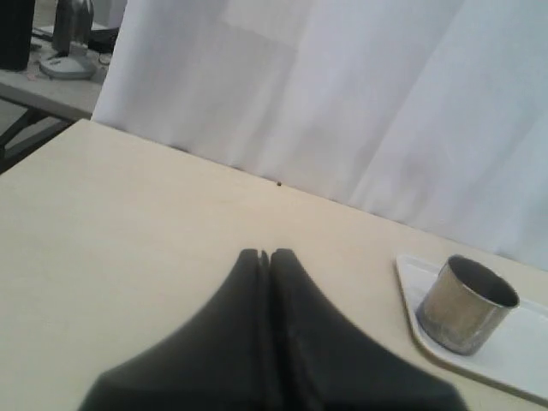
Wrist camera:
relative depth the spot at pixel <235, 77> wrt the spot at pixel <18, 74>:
-12.2 cm
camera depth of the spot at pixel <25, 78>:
72.5 cm
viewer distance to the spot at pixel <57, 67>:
78.0 cm
